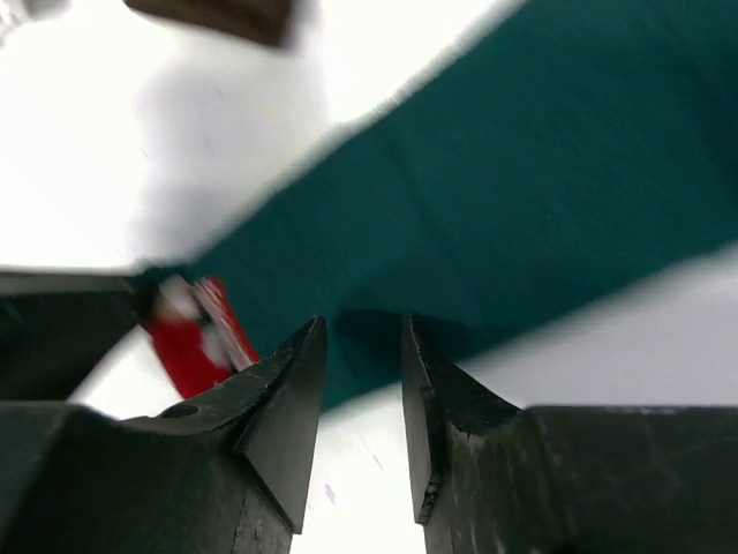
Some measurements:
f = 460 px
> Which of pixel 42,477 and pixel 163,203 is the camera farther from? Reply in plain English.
Between pixel 42,477 and pixel 163,203, the more distant from the lens is pixel 163,203.
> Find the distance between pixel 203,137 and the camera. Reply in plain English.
In this image, the depth of pixel 203,137 is roughly 17.7 cm.
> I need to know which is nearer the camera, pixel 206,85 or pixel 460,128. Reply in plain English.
Checking pixel 206,85 against pixel 460,128, the one with less depth is pixel 460,128.
